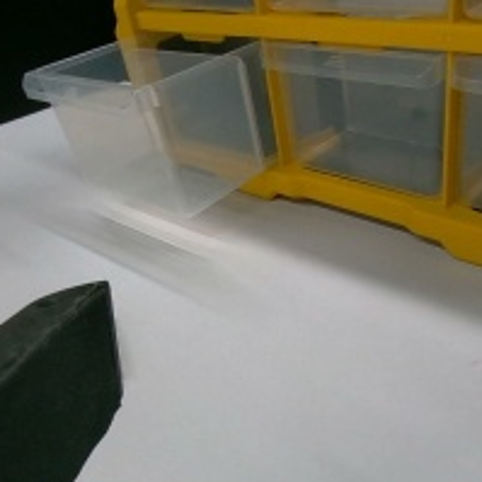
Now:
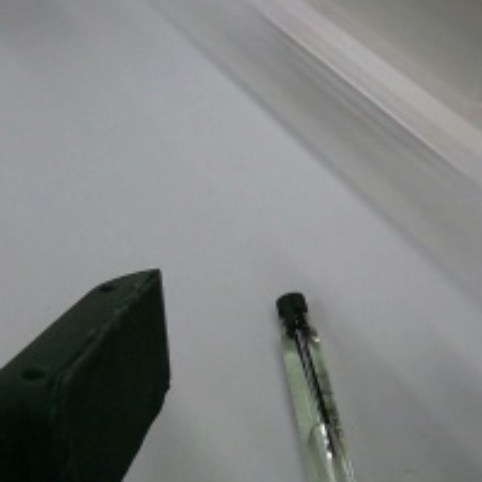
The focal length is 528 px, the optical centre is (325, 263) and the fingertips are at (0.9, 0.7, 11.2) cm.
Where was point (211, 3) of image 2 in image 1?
[70, 215]
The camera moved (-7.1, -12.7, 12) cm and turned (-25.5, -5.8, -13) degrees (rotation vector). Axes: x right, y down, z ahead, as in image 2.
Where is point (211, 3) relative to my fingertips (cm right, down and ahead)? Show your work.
In image 1: (70, 215)
Lens distortion: small
With the camera's turn undone = (70, 215) rotated by (25.5, 5.8, 13) degrees = (143, -103)
Disparity in y = -103 − 3 = -106 px
Pixels from centre = -103 − 263 = -366 px
Depth = (focal length × move down − pixels from centre × move ahead) / disparity = (528 × (-12.7) − (-366) × 12) / (-106) = (-6705.6 − (-4392)) / (-106) = -2313.6 / (-106) = 21.8 cm
Right of the camera = (x − centre x) × depth / focal length = (211 − 325) × 21.8 / 528 = -4.7 cm
Down from the camera = (y − centre y) × depth / focal length = (3 − 263) × 21.8 / 528 = -10.7 cm
From the fingertips = (right, down, depth) − fingertips = (-4.7, -10.7, 21.8) − (0.9, 0.7, 11.2) = (-5.6, -11.4, 10.6) cm
If I closed now, would that point be between the fingertips? no
